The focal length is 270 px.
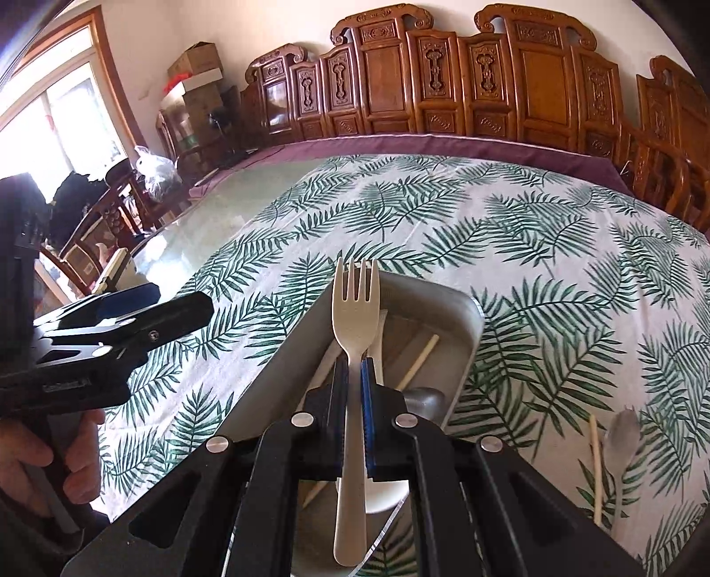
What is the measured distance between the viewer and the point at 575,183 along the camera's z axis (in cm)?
34.2

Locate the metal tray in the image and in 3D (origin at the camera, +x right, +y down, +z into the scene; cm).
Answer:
[466,320], at (8.3, 1.5, 19.0)

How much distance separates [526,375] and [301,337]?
18.2 centimetres

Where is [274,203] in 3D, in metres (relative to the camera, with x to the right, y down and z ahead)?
(-0.157, -0.189, 0.501)

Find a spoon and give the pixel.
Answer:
(620, 434)

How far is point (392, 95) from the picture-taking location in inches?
38.44

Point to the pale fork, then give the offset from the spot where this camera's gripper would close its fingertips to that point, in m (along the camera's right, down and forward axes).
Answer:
[356,320], offset (0.000, -0.026, 0.010)

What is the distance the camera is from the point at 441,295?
0.637 ft

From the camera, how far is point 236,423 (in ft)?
0.53

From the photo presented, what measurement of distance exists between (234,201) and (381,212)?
40.3 cm

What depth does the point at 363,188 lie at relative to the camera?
45.5 centimetres

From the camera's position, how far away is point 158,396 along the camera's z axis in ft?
0.80

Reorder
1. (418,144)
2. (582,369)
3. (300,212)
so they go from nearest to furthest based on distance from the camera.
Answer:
(582,369) → (300,212) → (418,144)

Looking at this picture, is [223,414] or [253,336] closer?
[223,414]

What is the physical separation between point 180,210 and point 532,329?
5.957 ft

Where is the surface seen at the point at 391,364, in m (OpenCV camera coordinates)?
(0.030, 0.053, 0.216)

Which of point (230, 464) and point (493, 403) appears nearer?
point (230, 464)

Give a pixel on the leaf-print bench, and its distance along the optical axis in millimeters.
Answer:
(554, 248), 260 millimeters

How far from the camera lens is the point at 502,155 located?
71.9 centimetres

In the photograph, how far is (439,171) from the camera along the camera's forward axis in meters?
0.44

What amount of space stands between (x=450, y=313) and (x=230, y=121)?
184.6 cm
